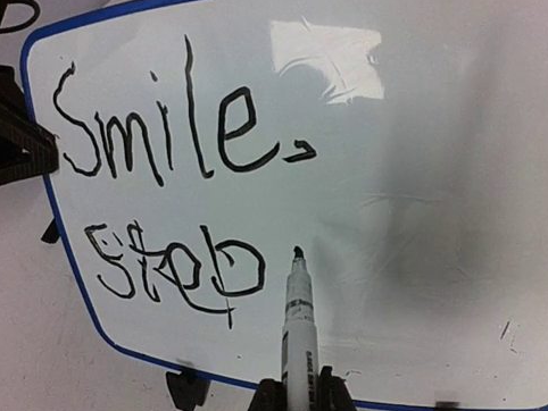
Find out if the point at (315, 269) is farther than 10 cm from the camera
True or false?
=> true
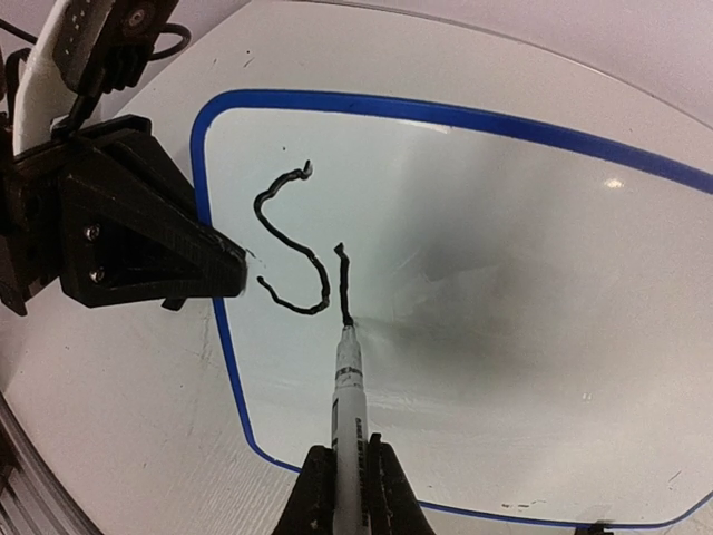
Find out if the point at (64, 258) is farther than 32 cm from the camera
True or false?
=> false
